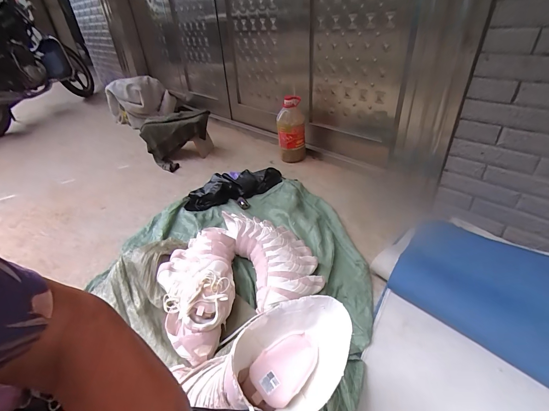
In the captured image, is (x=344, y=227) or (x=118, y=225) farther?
(x=118, y=225)

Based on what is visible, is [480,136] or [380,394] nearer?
[380,394]

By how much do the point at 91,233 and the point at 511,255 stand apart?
1.62m

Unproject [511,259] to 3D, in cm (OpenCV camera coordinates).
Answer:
(74.1, 17.0, 86.3)

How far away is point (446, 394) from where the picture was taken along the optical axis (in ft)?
2.06

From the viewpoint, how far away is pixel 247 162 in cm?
166.5

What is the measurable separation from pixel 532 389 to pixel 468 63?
0.94 m

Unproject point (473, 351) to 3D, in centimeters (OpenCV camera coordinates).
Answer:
(50.5, 37.1, 70.1)

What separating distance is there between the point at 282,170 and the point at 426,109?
2.514 ft

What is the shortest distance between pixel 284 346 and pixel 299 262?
1.377 feet

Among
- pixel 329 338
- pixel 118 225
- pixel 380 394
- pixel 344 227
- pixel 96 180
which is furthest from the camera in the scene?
pixel 96 180

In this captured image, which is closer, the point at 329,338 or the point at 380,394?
the point at 329,338

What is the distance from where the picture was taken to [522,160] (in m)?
0.87

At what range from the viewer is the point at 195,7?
218.2cm

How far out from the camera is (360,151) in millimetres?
1596

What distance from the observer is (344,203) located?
4.648ft

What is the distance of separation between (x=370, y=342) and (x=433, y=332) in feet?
0.56

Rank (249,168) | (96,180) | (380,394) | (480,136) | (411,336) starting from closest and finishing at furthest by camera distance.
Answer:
(380,394) < (411,336) < (480,136) < (249,168) < (96,180)

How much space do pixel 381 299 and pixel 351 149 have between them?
3.209 ft

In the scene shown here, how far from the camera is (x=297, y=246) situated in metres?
0.94

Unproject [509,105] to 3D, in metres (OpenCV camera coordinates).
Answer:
(0.710, -0.304, 0.845)

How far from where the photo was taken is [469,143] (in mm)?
953

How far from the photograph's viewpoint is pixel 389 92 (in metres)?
1.32
